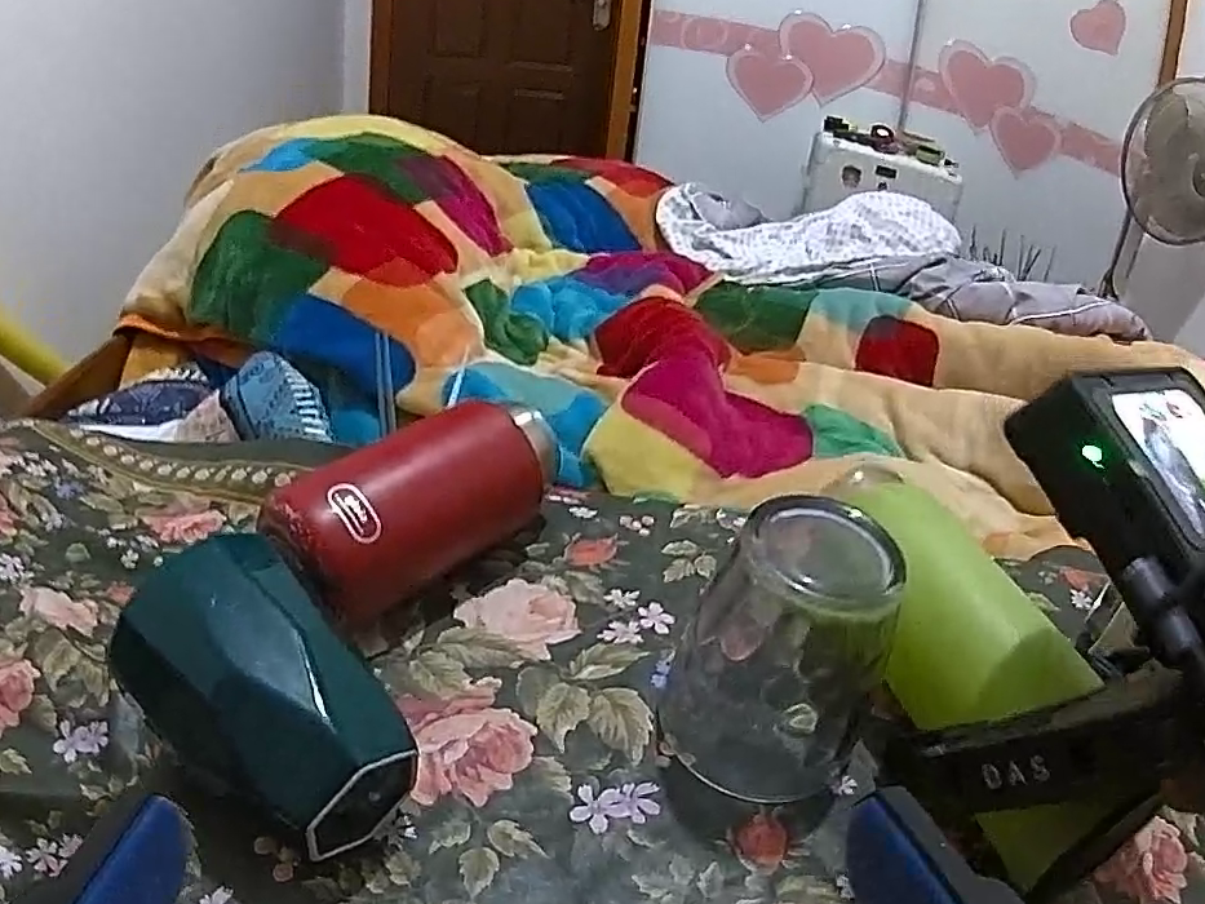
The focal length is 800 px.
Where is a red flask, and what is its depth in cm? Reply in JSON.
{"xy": [381, 522], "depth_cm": 27.6}
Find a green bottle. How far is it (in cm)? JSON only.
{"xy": [977, 650], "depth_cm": 23.1}
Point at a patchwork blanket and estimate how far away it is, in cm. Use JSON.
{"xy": [367, 247], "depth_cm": 65.1}
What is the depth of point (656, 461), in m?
0.536
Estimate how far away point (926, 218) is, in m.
0.922
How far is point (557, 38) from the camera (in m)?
2.177
